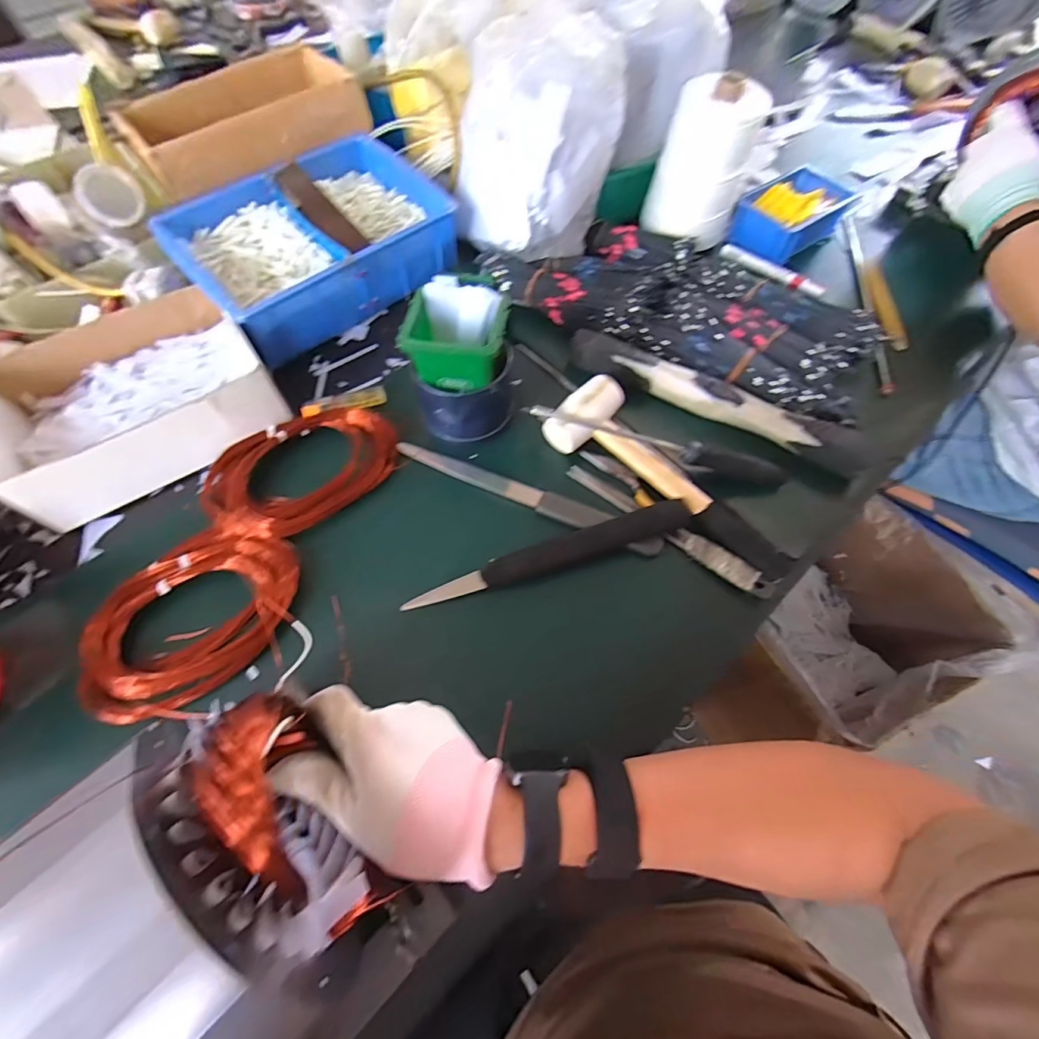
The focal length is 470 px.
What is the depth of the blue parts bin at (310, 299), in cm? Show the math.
Opposite edges: (206, 296), (427, 176)
Physical size ≈ 31.0 cm
Apparent size = √((427 - 206)² + (296 - 176)²) = 251 px
Depth = focal length × physical size / apparent size = 470 × 31.0 / 251 = 58.0 cm
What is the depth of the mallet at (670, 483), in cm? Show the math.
Opposite edges: (568, 395), (764, 595)
Physical size ≈ 26.8 cm
Apparent size = √((764 - 568)² + (595 - 395)²) = 280 px
Depth = focal length × physical size / apparent size = 470 × 26.8 / 280 = 45.0 cm
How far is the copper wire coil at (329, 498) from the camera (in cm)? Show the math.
Opposite edges: (208, 518), (394, 426)
Physical size ≈ 20.4 cm
Apparent size = √((394 - 208)² + (518 - 426)²) = 208 px
Depth = focal length × physical size / apparent size = 470 × 20.4 / 208 = 46.1 cm
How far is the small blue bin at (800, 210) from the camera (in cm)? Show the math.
Opposite edges: (812, 169), (765, 260)
Physical size ≈ 14.0 cm
Apparent size = √((812 - 765)² + (260 - 169)²) = 102 px
Depth = focal length × physical size / apparent size = 470 × 14.0 / 102 = 64.5 cm
